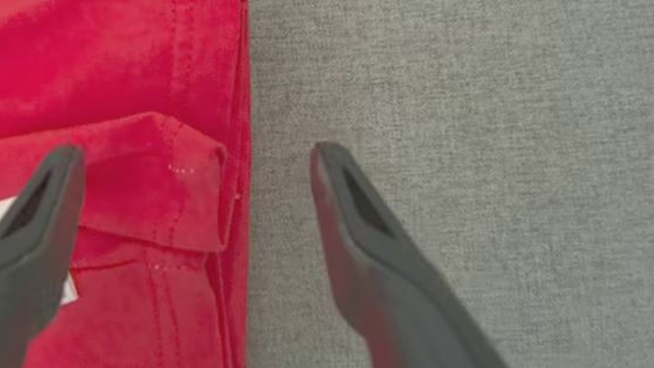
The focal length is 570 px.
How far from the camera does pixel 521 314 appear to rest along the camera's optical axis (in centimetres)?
16.8

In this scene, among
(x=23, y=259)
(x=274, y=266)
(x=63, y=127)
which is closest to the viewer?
(x=23, y=259)

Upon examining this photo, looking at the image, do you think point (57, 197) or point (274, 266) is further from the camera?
point (274, 266)

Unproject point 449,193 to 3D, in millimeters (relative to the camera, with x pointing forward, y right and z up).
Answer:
(164, 32, -2)

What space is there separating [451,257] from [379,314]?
89 mm

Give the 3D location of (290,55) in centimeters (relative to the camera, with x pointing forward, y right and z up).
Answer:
(15.7, -1.0, 3.6)

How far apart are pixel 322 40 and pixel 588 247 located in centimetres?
8.9

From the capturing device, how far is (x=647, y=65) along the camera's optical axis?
0.554ft

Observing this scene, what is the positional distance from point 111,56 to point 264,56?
0.143 ft

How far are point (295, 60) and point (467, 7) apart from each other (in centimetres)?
5.0

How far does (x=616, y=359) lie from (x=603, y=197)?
42 millimetres

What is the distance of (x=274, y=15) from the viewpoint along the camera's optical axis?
0.513ft

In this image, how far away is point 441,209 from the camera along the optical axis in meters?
0.164

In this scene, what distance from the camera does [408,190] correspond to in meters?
0.162

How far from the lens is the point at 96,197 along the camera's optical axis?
0.129 m

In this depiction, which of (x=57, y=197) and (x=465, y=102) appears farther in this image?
(x=465, y=102)

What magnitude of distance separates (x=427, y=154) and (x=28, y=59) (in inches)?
4.27

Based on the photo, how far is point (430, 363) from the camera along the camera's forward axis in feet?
0.238

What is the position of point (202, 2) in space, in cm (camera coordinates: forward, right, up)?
(13.3, -3.0, 4.4)

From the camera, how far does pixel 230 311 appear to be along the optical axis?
14.5 cm

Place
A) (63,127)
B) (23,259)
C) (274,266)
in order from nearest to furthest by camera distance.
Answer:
(23,259) → (63,127) → (274,266)

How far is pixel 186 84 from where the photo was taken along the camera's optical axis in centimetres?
13.4

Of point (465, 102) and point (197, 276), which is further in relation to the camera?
point (465, 102)
